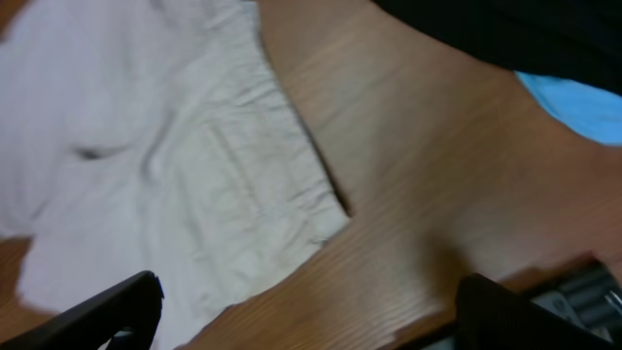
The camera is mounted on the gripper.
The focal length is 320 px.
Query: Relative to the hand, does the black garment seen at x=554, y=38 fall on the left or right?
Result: Right
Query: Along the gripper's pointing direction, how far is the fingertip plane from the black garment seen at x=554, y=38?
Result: Approximately 10.4 inches
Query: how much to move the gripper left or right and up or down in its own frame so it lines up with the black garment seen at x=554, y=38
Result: Right by 9.4 inches, up by 2.6 inches
